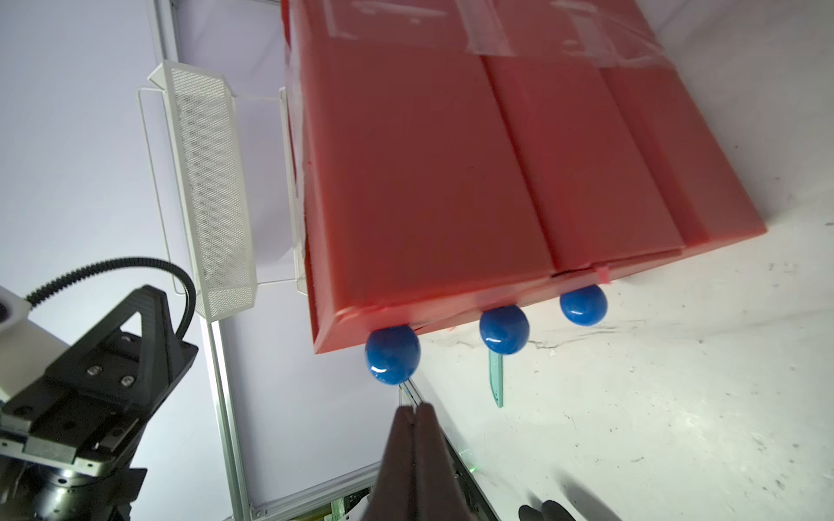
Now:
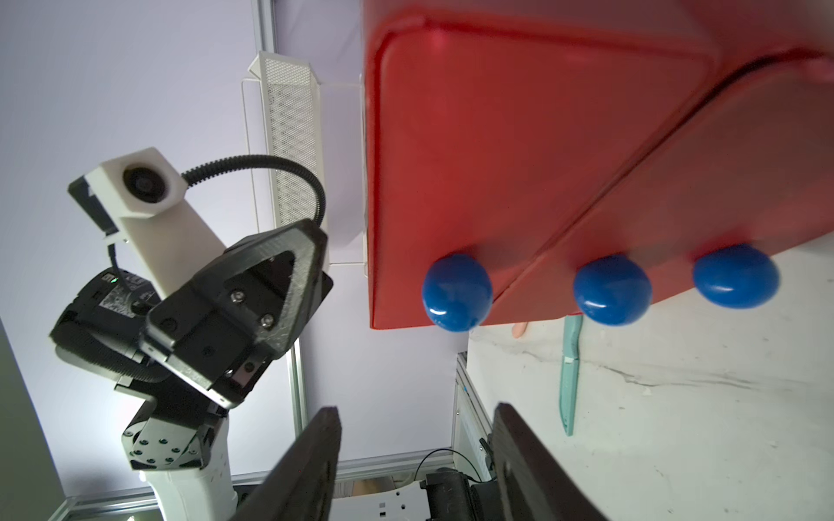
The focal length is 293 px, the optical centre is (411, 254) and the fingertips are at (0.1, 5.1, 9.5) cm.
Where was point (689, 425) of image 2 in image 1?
[581, 371]
